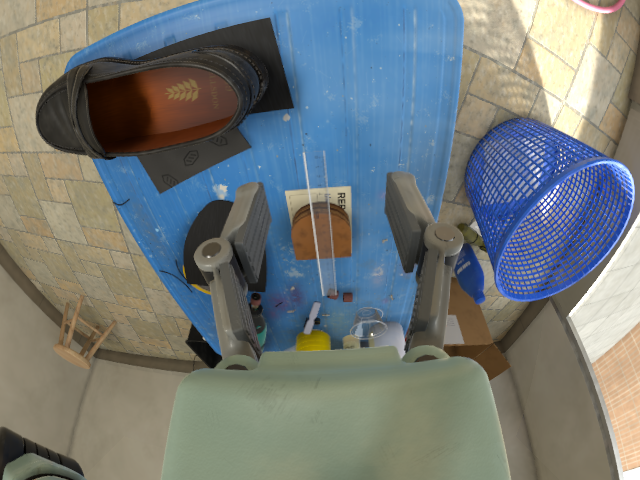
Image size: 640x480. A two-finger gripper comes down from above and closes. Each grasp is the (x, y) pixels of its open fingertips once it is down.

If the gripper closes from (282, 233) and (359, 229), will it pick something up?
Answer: Yes

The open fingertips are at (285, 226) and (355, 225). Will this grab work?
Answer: Yes

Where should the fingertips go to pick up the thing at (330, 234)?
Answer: [[283, 230], [358, 225]]

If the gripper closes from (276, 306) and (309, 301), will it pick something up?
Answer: No

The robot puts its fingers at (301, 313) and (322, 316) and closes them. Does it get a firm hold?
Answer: Yes

